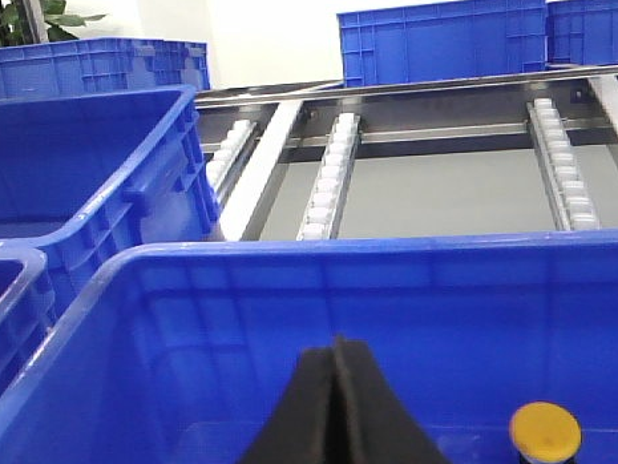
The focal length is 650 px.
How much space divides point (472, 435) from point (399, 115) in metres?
0.681

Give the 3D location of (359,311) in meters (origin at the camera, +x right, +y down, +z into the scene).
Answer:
(0.034, 0.053, 0.435)

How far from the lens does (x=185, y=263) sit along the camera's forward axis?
43.9 cm

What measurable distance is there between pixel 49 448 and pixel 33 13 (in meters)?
2.150

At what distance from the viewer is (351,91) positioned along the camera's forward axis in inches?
42.83

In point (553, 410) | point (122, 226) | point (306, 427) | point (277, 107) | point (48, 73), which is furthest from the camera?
point (48, 73)

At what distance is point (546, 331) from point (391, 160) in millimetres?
658

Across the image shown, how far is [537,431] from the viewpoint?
37.7cm

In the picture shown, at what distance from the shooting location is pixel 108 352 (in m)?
0.418

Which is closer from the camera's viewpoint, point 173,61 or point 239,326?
point 239,326

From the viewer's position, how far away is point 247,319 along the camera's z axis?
45.5cm

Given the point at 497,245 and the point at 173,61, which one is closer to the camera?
the point at 497,245

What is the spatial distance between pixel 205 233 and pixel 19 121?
0.268 metres

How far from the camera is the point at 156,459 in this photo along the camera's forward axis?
476 millimetres

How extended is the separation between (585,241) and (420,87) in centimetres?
71.7

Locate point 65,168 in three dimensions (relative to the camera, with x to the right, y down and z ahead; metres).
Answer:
(-0.300, -0.079, 0.815)

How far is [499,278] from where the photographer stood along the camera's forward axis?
404 mm

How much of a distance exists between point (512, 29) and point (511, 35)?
1.1 cm

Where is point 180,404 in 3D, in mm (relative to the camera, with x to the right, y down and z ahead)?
(-97, 130, 502)

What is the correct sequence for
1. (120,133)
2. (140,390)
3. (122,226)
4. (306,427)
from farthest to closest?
(120,133), (122,226), (140,390), (306,427)

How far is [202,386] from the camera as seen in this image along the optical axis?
49.7cm

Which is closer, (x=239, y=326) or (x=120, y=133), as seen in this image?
(x=239, y=326)

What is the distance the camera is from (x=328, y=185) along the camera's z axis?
0.872 meters
